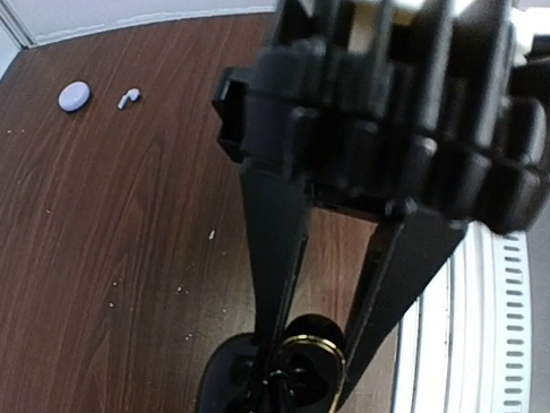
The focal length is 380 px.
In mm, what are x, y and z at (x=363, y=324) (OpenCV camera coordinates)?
(27, 34, 107)

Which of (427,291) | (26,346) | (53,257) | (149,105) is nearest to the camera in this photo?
(427,291)

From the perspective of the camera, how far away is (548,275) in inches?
11.90

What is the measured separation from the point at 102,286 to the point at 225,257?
135mm

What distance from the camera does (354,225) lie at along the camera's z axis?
1.163 ft

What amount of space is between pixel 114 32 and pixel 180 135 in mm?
307

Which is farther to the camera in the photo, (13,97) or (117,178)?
(13,97)

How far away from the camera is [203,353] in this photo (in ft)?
1.037

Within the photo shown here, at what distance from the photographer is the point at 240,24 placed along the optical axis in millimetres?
524

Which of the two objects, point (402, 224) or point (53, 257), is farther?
point (53, 257)

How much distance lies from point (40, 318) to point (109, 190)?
166mm

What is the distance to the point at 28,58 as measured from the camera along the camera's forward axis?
1.965 feet

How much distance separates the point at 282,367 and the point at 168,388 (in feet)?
0.827

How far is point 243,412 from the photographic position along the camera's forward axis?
9.2cm

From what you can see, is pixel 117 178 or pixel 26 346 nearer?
pixel 26 346

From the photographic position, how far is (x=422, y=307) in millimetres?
310

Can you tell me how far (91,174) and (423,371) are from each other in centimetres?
41.9

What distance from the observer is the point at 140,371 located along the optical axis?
1.029ft

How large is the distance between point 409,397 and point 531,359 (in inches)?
4.81

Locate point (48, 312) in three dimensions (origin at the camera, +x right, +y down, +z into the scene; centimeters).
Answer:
(-24.6, 11.2, 35.1)

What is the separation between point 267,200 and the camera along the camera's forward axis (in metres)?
0.109

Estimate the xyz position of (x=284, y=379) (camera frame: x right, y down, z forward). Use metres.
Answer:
(0.003, 0.048, 0.099)

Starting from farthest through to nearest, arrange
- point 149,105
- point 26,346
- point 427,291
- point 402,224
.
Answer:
point 149,105, point 26,346, point 427,291, point 402,224
